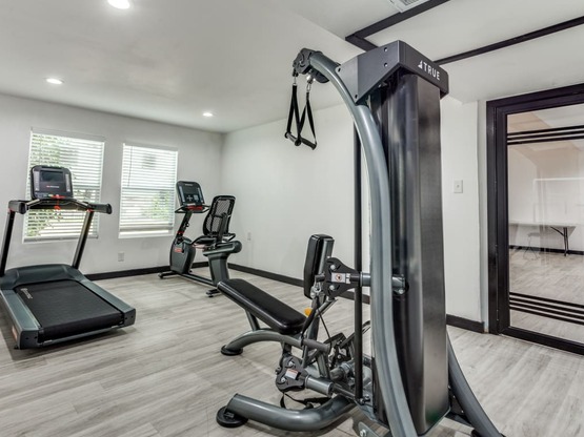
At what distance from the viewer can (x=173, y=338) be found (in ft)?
8.31

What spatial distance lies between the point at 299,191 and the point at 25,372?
334 cm

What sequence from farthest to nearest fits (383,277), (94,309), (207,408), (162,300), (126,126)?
(126,126), (162,300), (94,309), (207,408), (383,277)

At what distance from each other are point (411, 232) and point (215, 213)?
3.27 m

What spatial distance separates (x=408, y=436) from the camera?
40.6 inches

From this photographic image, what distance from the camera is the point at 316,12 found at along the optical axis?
1632 mm

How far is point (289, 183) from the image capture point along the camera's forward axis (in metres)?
4.57

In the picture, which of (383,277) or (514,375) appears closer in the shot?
(383,277)

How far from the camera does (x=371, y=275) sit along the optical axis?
113cm

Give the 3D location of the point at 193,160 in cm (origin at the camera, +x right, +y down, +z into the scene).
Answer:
(-167, -98, 531)

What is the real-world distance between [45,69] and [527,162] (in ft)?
14.5

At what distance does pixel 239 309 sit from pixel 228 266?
214cm

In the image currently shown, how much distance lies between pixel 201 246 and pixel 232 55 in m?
2.40

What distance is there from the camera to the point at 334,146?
4017mm

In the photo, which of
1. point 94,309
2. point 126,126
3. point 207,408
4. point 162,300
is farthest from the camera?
point 126,126

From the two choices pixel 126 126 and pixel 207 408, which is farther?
pixel 126 126

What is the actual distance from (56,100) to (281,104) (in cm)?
277

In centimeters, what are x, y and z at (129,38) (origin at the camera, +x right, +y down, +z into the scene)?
(-122, -135, 235)

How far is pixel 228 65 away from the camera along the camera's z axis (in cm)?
282

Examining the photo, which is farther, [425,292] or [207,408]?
[207,408]

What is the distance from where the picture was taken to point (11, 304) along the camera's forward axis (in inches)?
100

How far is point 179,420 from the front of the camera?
5.19 feet

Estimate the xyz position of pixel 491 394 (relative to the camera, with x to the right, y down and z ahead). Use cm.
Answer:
(116, 103, 194)
